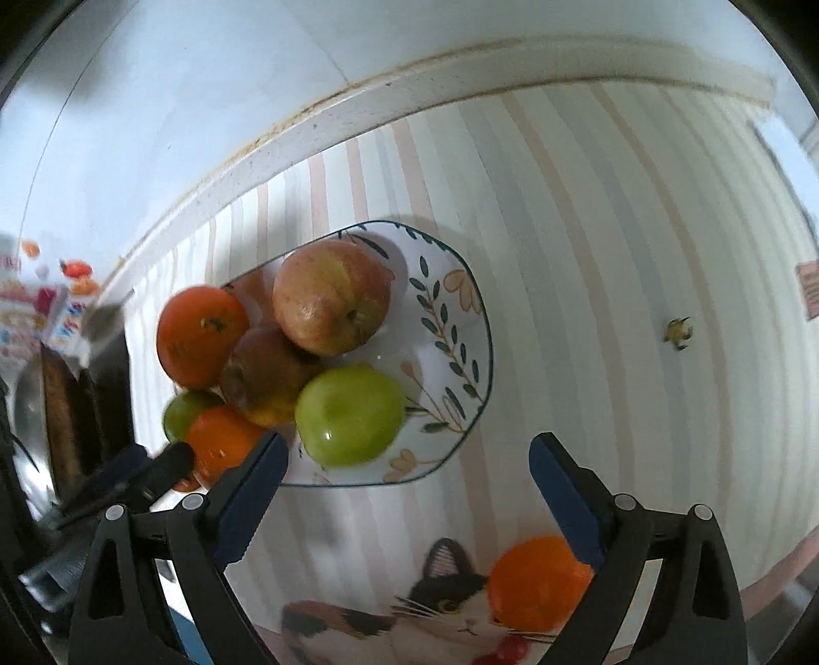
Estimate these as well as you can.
Seen from the camera, the orange near (200, 326) lies at a depth of 171 millimeters.
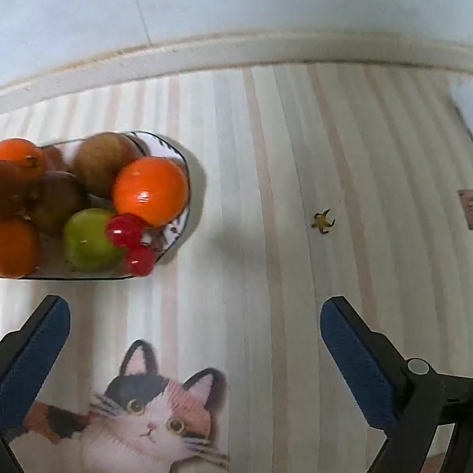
Seen from the camera, the orange near (151, 188) lies at a depth of 257 millimeters.
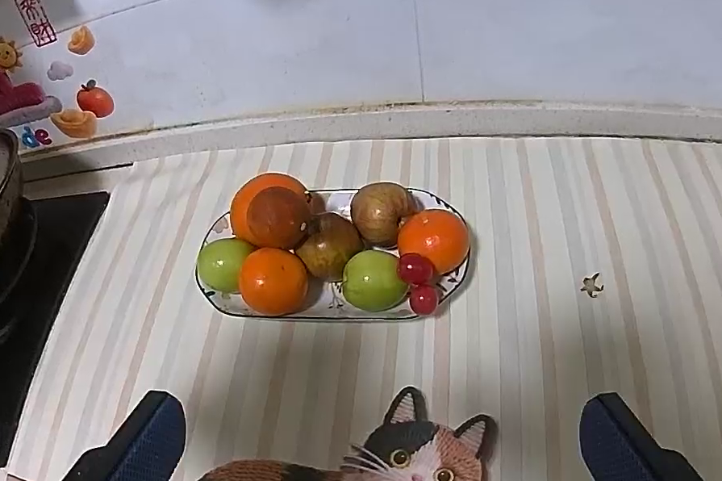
Seen from the camera, the oval patterned dish lies at a depth of 473 millimeters.
